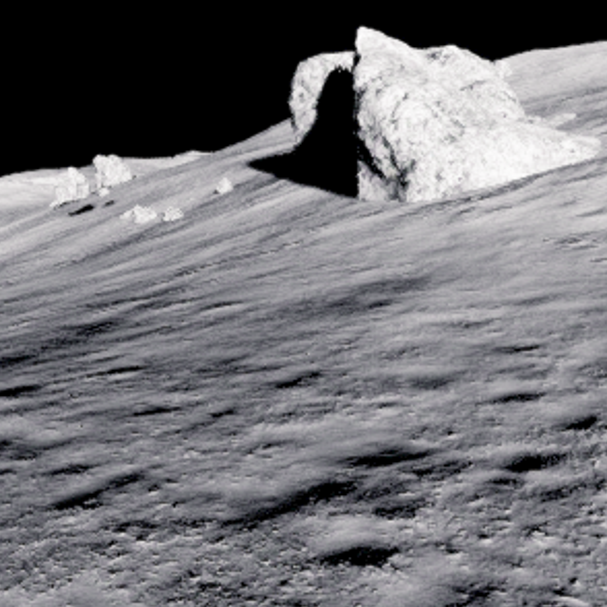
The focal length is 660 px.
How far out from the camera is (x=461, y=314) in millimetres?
13031

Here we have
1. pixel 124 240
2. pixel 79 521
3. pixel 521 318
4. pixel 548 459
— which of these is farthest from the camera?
pixel 124 240

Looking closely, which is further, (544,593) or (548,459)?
(548,459)

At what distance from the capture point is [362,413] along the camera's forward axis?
9010 millimetres

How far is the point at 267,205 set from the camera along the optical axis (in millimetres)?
37180

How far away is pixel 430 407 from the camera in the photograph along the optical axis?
9.02 metres

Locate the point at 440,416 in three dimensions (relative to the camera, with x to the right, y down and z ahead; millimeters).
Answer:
(1681, 1426, 8721)

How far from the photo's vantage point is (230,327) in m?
14.8

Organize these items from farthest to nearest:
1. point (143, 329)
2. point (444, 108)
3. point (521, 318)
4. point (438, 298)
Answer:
point (444, 108) → point (143, 329) → point (438, 298) → point (521, 318)

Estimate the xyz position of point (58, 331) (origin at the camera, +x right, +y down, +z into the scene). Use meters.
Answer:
(-6.97, 0.80, 17.97)

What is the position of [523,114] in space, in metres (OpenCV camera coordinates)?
(10.78, -9.49, 35.02)

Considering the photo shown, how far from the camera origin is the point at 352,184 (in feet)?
112

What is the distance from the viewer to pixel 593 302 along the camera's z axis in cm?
1278

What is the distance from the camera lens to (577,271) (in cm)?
1498

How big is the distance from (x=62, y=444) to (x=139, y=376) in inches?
121

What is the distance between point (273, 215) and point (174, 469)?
26.1m

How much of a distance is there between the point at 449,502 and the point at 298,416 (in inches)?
116

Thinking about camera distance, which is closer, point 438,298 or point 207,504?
point 207,504

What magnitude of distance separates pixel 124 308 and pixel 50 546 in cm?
1375

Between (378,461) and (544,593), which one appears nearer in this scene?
(544,593)

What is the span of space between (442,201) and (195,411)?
711 inches

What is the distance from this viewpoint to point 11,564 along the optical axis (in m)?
5.94

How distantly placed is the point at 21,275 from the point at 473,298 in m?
35.9
